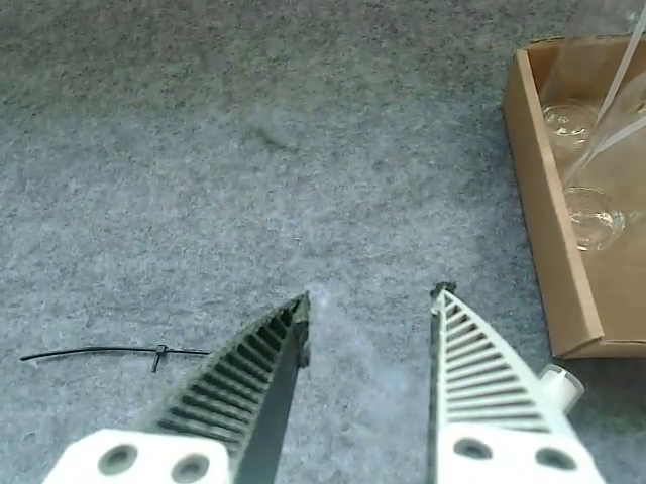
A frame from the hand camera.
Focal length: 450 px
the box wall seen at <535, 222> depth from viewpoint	219mm
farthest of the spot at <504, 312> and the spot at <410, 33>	The spot at <410, 33>
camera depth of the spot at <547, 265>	207mm
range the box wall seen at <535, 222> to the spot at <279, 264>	130mm
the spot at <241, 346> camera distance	112mm
